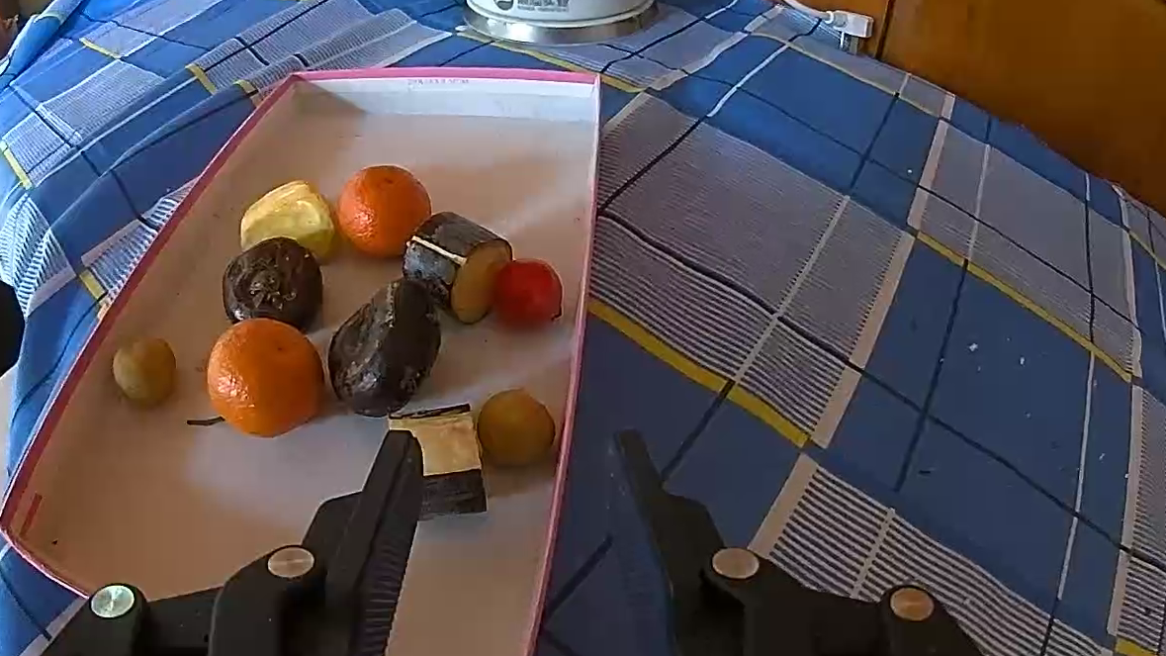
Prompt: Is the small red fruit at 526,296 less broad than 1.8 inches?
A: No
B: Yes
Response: B

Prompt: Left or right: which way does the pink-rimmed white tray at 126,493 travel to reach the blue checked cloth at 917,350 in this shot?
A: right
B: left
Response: A

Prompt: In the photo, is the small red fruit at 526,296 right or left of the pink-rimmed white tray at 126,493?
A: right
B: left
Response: A

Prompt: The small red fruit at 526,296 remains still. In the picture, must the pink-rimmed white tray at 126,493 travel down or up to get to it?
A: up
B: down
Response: A

